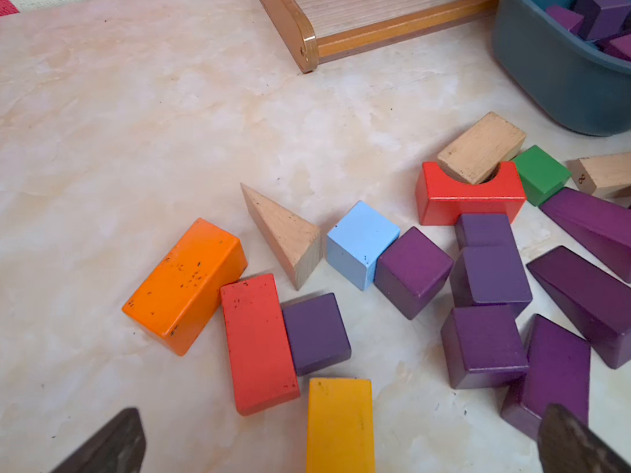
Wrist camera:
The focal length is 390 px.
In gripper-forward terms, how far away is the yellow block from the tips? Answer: 3.7 cm
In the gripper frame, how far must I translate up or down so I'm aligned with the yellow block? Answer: Down: 7.8 cm
